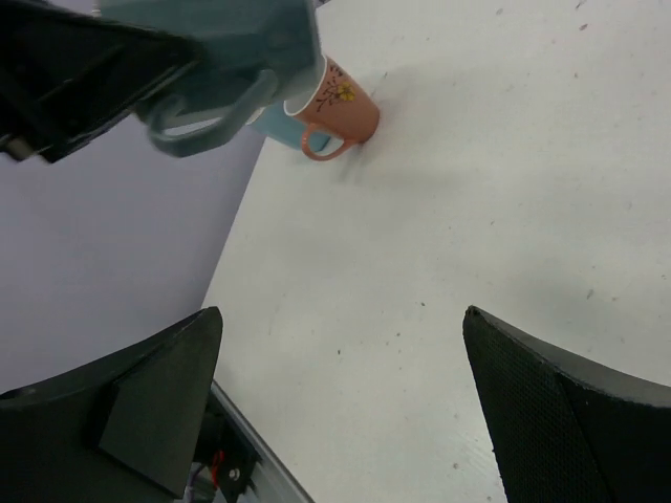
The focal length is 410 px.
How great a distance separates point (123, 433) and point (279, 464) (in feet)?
1.44

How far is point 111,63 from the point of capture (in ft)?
0.65

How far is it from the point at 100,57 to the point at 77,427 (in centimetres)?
19.2

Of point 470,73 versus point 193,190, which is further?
point 193,190

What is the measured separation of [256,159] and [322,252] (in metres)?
0.39

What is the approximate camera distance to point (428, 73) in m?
0.48

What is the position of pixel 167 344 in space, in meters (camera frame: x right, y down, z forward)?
(-0.044, 0.022, 0.103)

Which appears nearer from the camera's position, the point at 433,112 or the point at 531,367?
the point at 531,367

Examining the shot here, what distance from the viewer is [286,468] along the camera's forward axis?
0.46m

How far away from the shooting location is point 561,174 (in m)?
0.32

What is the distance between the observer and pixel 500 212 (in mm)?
350

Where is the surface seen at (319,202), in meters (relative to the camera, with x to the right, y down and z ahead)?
(-0.034, -0.077, 0.573)

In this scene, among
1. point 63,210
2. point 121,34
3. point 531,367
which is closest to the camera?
point 531,367

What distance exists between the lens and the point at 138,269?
74.4 centimetres

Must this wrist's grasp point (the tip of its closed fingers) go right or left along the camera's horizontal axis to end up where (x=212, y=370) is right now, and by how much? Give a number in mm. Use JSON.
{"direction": "left", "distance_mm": 42}

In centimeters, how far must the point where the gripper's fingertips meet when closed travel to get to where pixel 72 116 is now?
16.7

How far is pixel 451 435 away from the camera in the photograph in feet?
1.06

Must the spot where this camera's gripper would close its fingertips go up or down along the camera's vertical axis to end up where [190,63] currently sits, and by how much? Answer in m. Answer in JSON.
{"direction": "up", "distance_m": 0.117}

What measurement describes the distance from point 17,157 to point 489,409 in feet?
0.76

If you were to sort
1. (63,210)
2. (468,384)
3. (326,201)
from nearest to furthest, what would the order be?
(468,384), (326,201), (63,210)

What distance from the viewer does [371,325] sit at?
424 mm

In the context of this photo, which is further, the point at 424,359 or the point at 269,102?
the point at 424,359

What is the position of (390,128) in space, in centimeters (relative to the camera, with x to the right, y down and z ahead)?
(5.7, -15.8, 50.3)

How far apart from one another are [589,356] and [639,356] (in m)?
0.03

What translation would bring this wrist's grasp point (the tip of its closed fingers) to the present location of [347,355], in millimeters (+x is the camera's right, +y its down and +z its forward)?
(5, 86, 289)

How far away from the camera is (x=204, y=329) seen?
129mm
